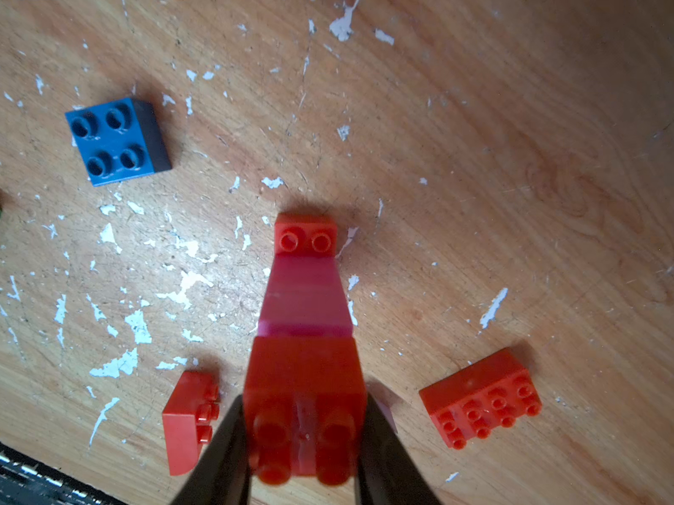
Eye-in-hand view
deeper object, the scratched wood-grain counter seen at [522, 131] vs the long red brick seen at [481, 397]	The long red brick
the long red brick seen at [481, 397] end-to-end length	6.3 centimeters
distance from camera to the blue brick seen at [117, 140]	13.1 centimeters
